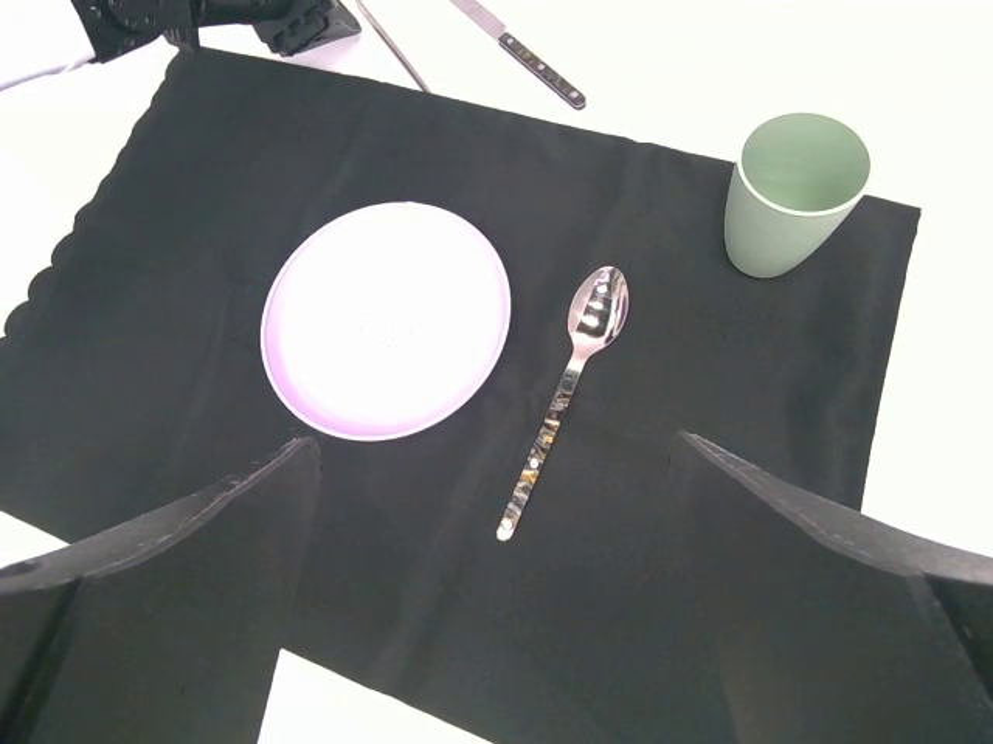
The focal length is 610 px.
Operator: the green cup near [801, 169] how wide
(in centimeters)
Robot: 7.6 cm.
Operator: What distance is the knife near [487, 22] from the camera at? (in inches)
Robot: 22.8 in.
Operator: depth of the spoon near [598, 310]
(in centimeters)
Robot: 44.0 cm.
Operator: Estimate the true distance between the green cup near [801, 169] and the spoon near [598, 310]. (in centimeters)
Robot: 16.4 cm.
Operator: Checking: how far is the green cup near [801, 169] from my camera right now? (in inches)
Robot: 15.9 in.
